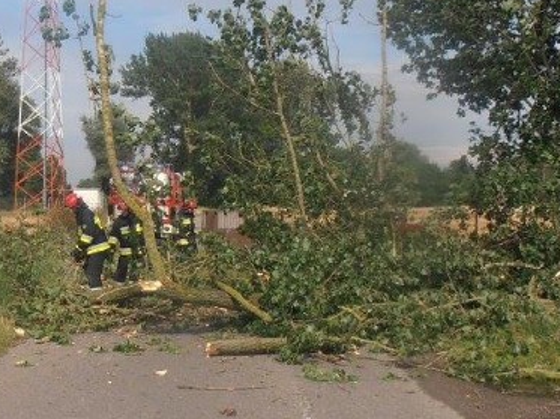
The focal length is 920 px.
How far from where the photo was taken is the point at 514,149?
461 inches

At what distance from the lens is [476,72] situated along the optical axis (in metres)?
12.5

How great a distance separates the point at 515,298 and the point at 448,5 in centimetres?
407

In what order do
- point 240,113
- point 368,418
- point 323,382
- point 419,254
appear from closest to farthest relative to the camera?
point 368,418, point 323,382, point 419,254, point 240,113

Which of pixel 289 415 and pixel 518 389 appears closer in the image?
pixel 289 415

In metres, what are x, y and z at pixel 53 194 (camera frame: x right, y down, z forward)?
(-6.19, -0.42, 24.51)

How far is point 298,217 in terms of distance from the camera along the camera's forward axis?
37.3 ft

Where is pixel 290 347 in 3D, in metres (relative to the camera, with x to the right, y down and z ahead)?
(0.10, 1.40, 9.35)

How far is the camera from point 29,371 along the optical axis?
864cm

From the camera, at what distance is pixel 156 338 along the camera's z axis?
10.5 meters

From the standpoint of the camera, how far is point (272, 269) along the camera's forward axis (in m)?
10.1

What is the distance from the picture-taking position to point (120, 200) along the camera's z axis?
41.5ft

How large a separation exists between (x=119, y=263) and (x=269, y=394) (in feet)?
19.1

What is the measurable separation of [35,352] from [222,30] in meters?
4.69

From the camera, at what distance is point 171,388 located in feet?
26.4

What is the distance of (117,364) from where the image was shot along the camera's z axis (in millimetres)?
9105

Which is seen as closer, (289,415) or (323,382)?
(289,415)

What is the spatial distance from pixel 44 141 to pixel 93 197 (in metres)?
11.2

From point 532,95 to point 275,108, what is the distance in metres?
3.03

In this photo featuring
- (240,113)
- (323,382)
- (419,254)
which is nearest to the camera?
(323,382)

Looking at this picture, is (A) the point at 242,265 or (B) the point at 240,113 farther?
(B) the point at 240,113

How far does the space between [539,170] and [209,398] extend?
5335 mm

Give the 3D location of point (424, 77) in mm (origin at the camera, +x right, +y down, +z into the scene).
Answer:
(1992, -1856, 13355)
